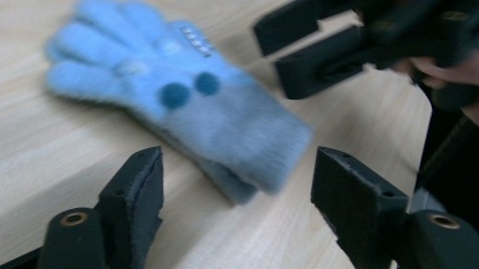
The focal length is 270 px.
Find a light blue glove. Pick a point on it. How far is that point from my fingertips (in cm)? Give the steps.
Where the fingertips would meet: pixel (238, 167), depth ≈ 11.4 cm
Light blue glove: pixel (200, 117), depth ≈ 12.8 cm
Forward = object depth − fingertip depth = 12.8 − 11.4 = 1.4 cm
Right of the fingertips ≈ -1.6 cm
Down from the fingertips ≈ -2.2 cm
Total distance = √(forward² + right² + down²) = √(1.4² + (-1.6)² + (-2.2)²) = 3.1 cm
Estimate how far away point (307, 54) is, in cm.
12.2
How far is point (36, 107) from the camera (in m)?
0.115
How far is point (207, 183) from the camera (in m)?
0.140
